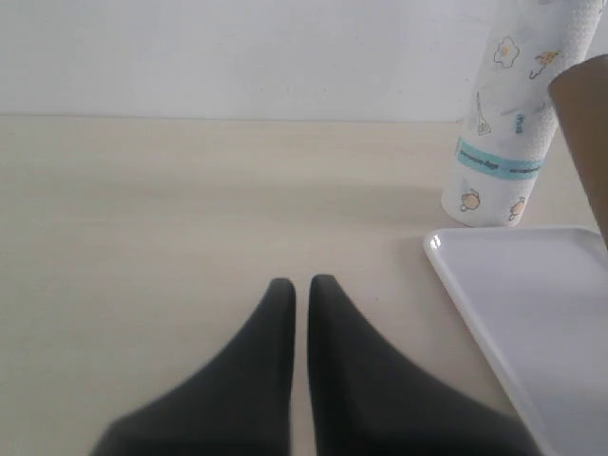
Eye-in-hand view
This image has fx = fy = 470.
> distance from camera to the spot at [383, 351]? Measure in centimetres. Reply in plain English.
The spot at [383, 351] has a depth from the camera of 8.1cm.
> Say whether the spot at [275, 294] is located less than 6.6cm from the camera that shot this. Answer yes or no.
no
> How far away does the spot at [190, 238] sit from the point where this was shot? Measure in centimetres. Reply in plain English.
From the viewpoint of this photo, the spot at [190, 238] is 42.0cm away.
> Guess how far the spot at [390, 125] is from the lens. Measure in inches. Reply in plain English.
The range from the camera to the spot at [390, 125] is 27.0in.
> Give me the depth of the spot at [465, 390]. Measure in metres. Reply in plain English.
The camera is separated from the spot at [465, 390] by 0.303m.
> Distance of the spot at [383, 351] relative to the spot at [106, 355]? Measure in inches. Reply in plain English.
The spot at [106, 355] and the spot at [383, 351] sit about 11.0in from each other.
